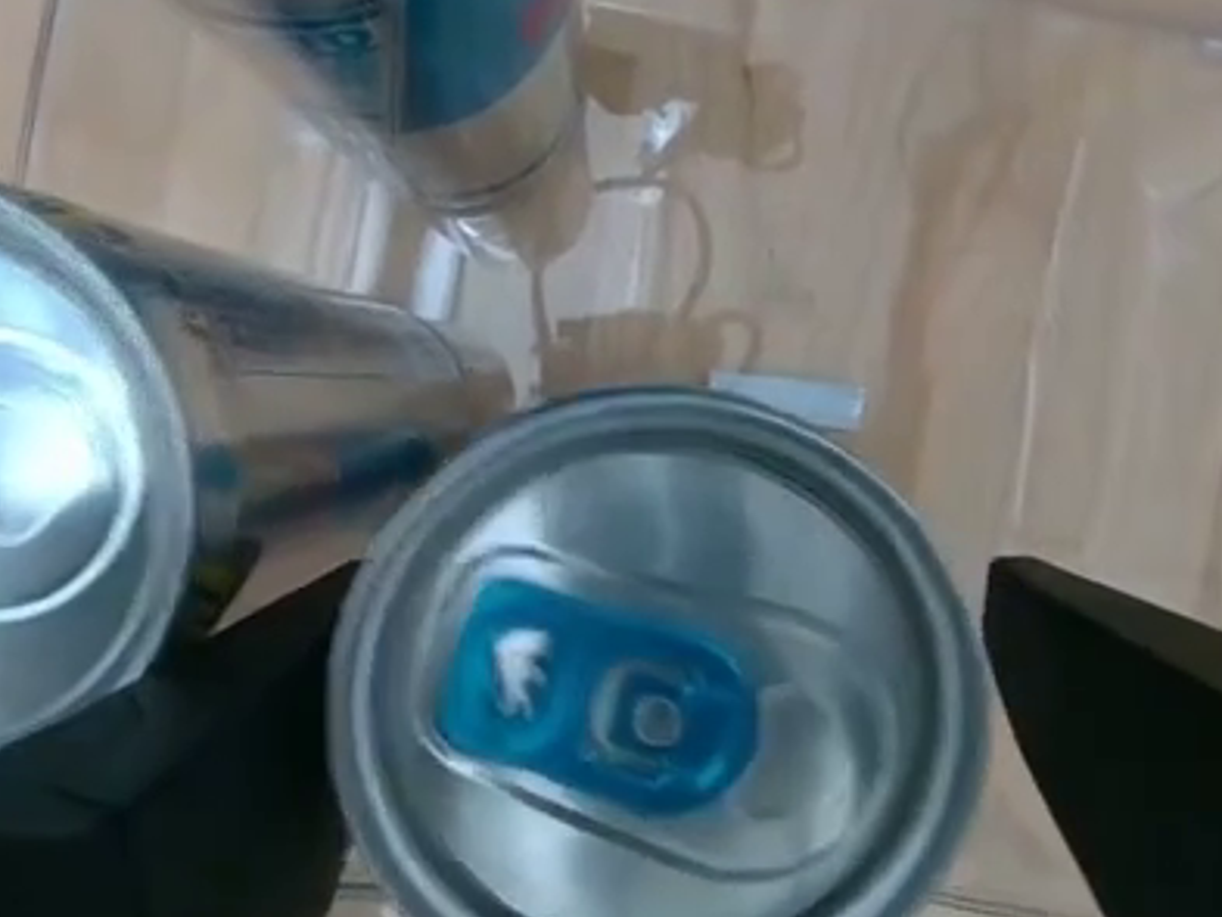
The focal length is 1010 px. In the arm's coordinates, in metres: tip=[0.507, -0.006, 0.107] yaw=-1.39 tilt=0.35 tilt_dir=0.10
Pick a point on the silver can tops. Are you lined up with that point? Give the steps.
Silver can tops: pixel (654, 691)
Going straight down, the gripper lands at: (698, 609)
Error right in the image ≈ -0.007 m
Error up in the image ≈ 0.000 m
Image right, in the arm's axes = (cos(yaw), sin(yaw)) = (cos(-1.39), sin(-1.39)) = (0.180, -0.984)
Image up, in the arm's axes = (-sin(yaw), cos(yaw)) = (0.984, 0.180)
Move = error right * image right + error up * image up = -0.007 * (0.180, -0.984) + 0.000 * (0.984, 0.180) = (-0.001, 0.007) m
Goal = tip + move = (0.507, -0.006) + (-0.001, 0.007) = (0.506, 0.001) m
Distance to move = sqrt((-0.001)^2 + 0.007^2) = 0.007 m
Lined up (within 0.02 m)? 0.007 < 0.02, so yes
